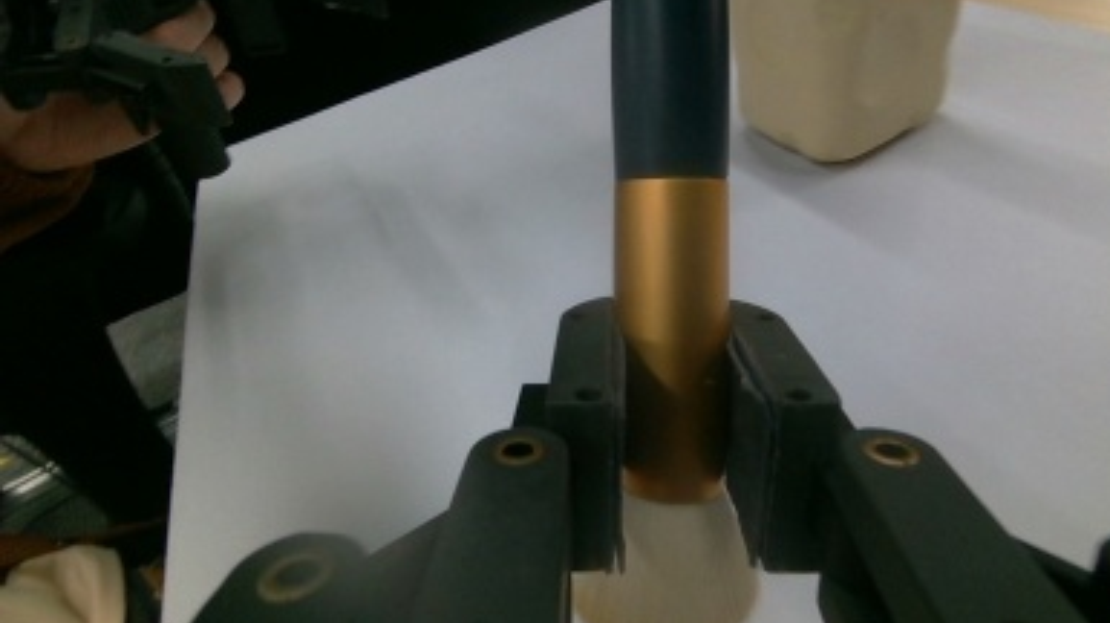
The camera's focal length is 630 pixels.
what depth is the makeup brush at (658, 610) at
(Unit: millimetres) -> approximately 78 mm
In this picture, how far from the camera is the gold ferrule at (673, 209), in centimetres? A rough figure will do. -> approximately 7 cm
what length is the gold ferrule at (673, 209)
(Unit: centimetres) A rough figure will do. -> approximately 4 cm
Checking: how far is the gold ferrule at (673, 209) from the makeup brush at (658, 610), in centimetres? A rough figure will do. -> approximately 5 cm
